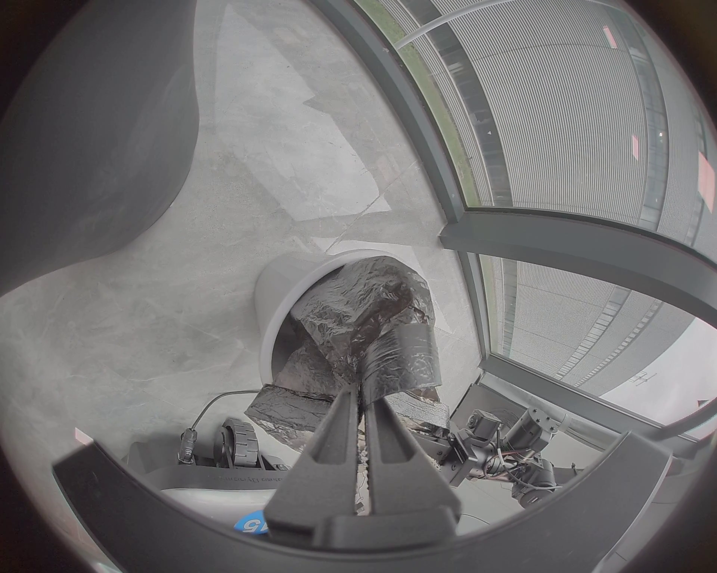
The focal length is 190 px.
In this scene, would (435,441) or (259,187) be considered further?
(259,187)

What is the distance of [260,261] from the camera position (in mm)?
344

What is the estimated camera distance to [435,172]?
52.5 cm

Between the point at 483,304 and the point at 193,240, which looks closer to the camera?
the point at 193,240

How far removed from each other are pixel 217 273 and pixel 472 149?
722mm

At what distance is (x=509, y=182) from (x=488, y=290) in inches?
24.61

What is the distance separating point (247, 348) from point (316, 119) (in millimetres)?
504

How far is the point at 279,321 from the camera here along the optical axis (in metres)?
0.150

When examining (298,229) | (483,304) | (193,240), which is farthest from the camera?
(483,304)

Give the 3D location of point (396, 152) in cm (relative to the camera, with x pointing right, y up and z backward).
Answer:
(10.5, 36.7, -45.8)

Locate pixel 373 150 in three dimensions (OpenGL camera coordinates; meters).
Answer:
(0.039, 0.338, -0.419)

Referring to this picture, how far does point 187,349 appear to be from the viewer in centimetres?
29.1

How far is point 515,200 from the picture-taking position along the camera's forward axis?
47.6 centimetres

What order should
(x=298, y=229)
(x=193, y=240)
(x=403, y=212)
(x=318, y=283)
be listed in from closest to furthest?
(x=318, y=283)
(x=193, y=240)
(x=298, y=229)
(x=403, y=212)

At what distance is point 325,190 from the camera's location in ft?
1.250

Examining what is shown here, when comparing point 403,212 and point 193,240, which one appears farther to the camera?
point 403,212

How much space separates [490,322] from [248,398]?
4.509 ft

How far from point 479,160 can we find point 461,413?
6.578 ft

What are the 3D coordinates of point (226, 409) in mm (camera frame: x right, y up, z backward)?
(-312, -292, -358)

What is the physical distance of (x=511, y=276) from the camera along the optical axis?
726mm

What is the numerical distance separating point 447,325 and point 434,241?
1.458ft

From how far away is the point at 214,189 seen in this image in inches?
10.35

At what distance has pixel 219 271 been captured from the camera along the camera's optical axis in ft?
0.996
